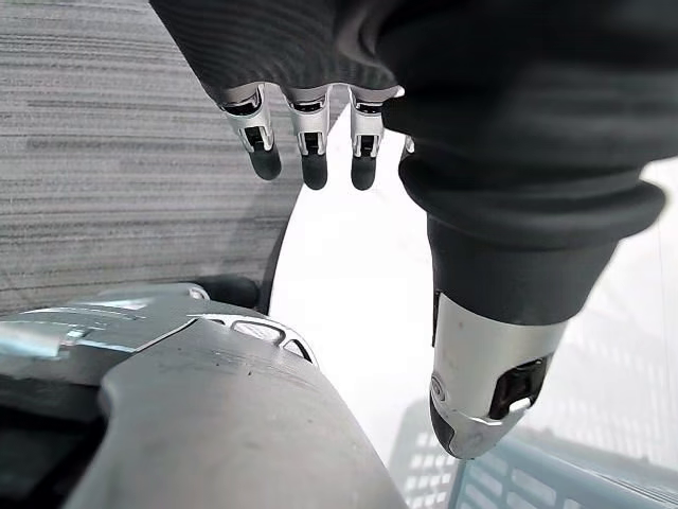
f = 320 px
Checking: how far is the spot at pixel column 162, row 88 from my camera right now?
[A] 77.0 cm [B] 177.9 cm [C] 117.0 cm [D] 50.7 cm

[A]

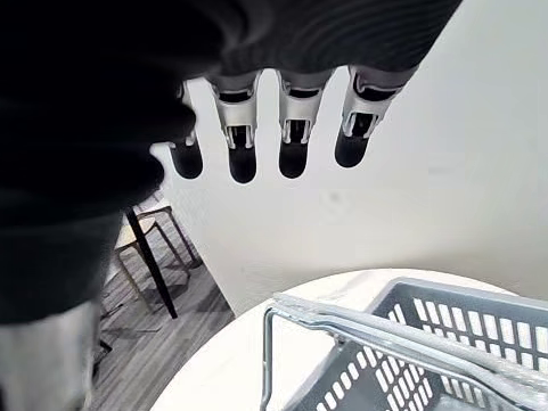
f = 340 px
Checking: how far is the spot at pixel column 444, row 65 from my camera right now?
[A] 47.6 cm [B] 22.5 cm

[A]

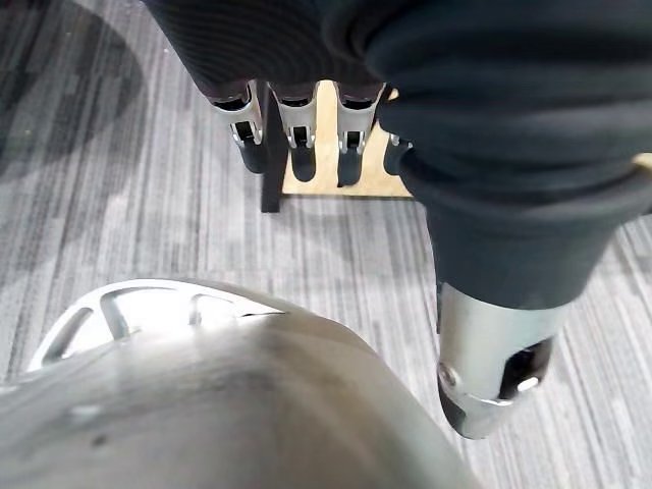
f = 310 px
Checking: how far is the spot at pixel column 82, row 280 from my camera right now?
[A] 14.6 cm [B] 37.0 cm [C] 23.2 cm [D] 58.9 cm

[D]

